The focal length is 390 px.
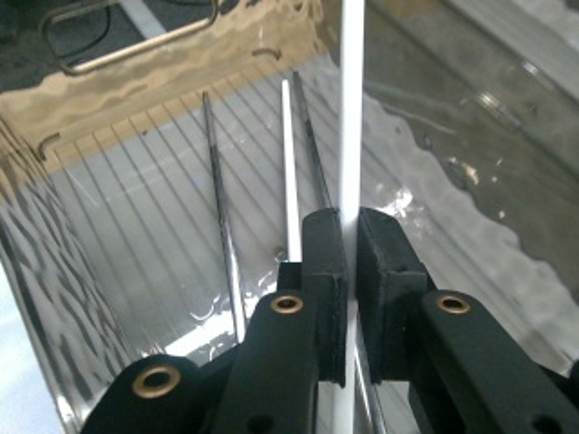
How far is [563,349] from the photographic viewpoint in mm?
166

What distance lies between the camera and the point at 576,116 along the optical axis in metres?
0.133

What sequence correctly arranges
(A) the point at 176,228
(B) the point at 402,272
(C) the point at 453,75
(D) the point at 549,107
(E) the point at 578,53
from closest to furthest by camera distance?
(B) the point at 402,272
(D) the point at 549,107
(C) the point at 453,75
(A) the point at 176,228
(E) the point at 578,53

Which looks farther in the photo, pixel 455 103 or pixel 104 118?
pixel 104 118

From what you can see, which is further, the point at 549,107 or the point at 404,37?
the point at 404,37

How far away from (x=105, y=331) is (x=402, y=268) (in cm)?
12.1

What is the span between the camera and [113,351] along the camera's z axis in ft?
0.479

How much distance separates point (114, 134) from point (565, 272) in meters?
0.236

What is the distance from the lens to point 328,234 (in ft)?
0.303

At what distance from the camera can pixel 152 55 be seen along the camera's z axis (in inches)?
8.42

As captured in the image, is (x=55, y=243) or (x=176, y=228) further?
(x=176, y=228)

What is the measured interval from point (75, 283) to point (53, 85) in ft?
0.359

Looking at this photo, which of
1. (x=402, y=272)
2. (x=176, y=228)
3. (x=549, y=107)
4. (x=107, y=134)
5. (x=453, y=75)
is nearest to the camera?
(x=402, y=272)

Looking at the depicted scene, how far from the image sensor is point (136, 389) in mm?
55

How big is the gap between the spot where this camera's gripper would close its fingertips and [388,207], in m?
0.093

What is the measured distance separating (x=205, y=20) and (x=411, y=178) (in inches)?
5.46

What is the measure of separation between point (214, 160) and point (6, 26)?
101 mm

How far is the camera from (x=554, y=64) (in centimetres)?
25.0

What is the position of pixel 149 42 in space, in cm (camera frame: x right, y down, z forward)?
(-7.3, -9.1, 20.8)

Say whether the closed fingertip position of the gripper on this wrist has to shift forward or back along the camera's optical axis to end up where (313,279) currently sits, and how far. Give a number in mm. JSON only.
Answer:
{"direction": "back", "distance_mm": 36}

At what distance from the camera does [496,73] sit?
0.153 m

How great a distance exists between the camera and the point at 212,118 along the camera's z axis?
8.78 inches

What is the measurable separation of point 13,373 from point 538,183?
0.751 ft

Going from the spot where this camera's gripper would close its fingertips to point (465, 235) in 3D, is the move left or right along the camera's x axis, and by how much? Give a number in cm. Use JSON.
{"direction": "right", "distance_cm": 7.0}

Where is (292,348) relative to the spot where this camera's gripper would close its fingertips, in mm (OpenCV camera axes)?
(-15, 12, -53)

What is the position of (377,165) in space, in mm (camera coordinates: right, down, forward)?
(47, -28, 209)

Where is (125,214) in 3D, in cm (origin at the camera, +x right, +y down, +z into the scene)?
(-7.9, -0.1, 19.5)
